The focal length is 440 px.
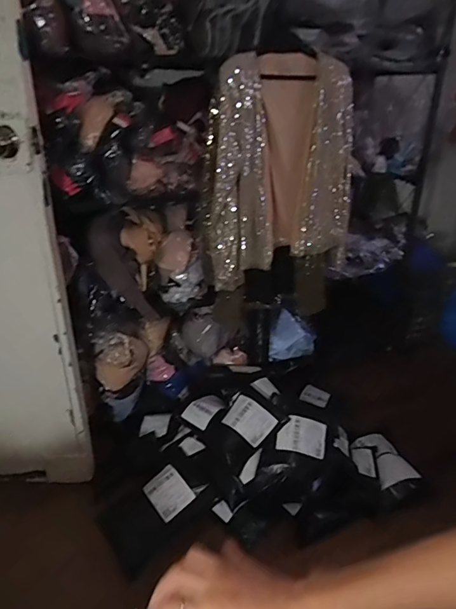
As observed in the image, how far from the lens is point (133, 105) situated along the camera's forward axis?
1.080 metres

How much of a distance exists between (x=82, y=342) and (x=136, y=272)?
259 millimetres

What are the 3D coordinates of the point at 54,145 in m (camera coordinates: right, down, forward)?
(-0.410, -0.377, 1.037)

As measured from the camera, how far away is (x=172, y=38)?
3.466 ft

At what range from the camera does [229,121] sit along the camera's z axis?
110.3 cm

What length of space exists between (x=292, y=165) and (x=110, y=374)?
82.4 cm

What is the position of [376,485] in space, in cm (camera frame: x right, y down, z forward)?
(42.6, 52.0, 125.5)

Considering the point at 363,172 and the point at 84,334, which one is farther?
the point at 363,172

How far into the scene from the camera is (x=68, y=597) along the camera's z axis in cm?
107.0

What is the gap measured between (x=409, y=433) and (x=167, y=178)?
56.30 inches

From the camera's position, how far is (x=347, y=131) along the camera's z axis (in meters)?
1.245

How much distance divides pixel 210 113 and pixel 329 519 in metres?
1.110

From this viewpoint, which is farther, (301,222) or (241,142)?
(301,222)

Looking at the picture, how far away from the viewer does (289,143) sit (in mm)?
1208

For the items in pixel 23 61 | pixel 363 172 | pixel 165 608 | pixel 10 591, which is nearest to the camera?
pixel 165 608

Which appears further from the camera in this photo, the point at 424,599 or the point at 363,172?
the point at 363,172

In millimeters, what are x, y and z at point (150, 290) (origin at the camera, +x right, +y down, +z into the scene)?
(-249, -44, 1411)

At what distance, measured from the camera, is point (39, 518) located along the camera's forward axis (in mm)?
1116

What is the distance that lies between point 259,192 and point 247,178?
0.056 metres

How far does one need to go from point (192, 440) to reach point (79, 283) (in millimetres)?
560

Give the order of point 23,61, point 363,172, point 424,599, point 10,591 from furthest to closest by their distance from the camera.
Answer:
1. point 363,172
2. point 10,591
3. point 23,61
4. point 424,599

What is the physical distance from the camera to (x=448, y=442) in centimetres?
178.0

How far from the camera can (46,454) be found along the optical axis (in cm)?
129.3
